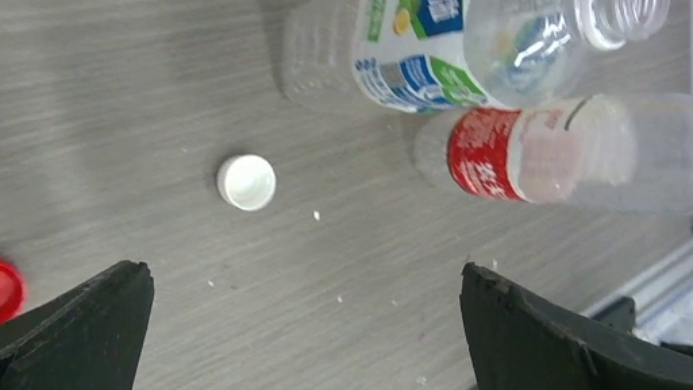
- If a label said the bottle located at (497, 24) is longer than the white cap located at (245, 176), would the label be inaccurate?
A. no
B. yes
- A
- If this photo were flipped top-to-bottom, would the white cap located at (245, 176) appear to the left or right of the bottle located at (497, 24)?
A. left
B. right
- A
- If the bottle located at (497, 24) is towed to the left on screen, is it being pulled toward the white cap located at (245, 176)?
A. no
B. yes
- B
